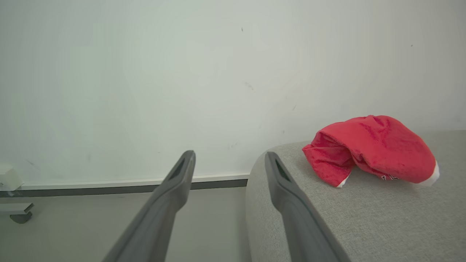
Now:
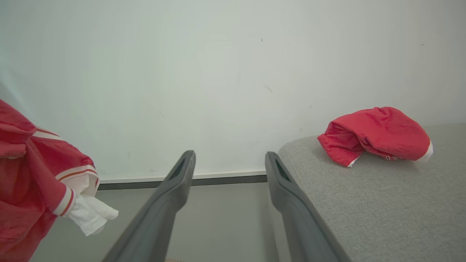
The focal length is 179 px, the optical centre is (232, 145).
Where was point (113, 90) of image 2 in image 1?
[65, 81]
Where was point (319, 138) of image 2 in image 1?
[304, 150]
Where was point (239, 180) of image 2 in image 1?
[216, 185]
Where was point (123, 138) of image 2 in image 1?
[81, 137]
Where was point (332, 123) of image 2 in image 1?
[320, 133]
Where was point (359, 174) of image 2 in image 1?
[350, 198]
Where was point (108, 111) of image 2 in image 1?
[61, 106]
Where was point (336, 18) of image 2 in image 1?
[325, 11]
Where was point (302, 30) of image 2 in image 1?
[287, 21]
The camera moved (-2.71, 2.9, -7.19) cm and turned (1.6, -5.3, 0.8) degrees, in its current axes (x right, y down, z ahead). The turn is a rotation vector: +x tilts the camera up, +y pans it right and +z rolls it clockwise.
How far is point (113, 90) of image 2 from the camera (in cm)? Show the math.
In image 1: (65, 81)
Lens distortion: too large to triangulate
Estimated depth ≈ 67.3 cm
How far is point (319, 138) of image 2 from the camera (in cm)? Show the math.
In image 1: (304, 150)
Lens distortion: small
Corrected for the turn = (304, 150) rotated by (-1.6, 5.3, -0.8) degrees = (324, 154)
Disparity in y = 154 - 138 = 16 px
Pixels from centre = 154 - 145 = 9 px
Depth = (focal length × move down - pixels from centre × move ahead) / disparity = (179 × 2.9 - 9 × (-7.19)) / 16 = (519.1 - (-64.71)) / 16 = 583.81 / 16 = 36.5 cm
